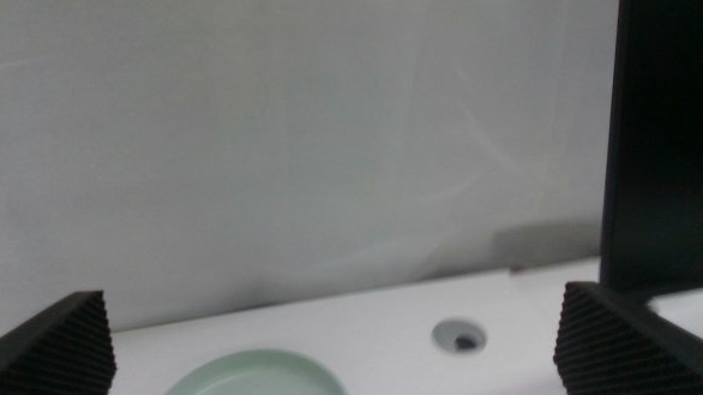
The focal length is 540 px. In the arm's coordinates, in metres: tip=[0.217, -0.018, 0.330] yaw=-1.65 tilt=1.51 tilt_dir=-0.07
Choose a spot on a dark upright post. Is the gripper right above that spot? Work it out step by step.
Dark upright post: pixel (658, 120)
Where the gripper would land: below the picture
Offset right in the picture: about 0.242 m
Offset up in the picture: about 0.299 m
Picture right, in the arm's axes = (cos(yaw), sin(yaw)) = (cos(-1.65), sin(-1.65)) = (-0.079, -0.997)
Picture up, in the arm's axes = (-sin(yaw), cos(yaw)) = (0.997, -0.079)
Move = offset right * picture right + offset up * picture up = 0.242 * (-0.079, -0.997) + 0.299 * (0.997, -0.079) = (0.279, -0.265) m
Target = tip + move = (0.217, -0.018) + (0.279, -0.265) = (0.496, -0.283) m
Distance to move = sqrt(0.279^2 + (-0.265)^2) = 0.385 m
Lined up (within 0.02 m)? 0.385 >= 0.02, so no
